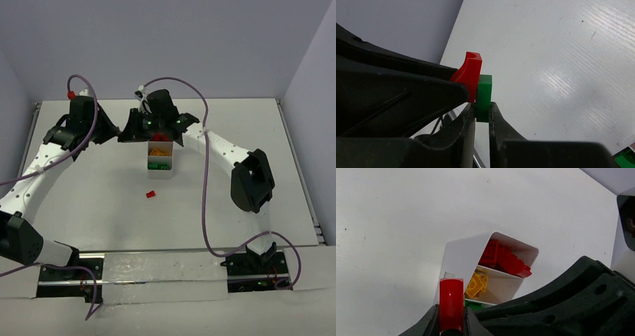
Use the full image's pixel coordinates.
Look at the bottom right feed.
The actual length of the red brick at (451,301) is close to 3 cm.
In the depth comparison of the red brick at (451,301) and the white tray at (461,260), the closer one is the red brick.
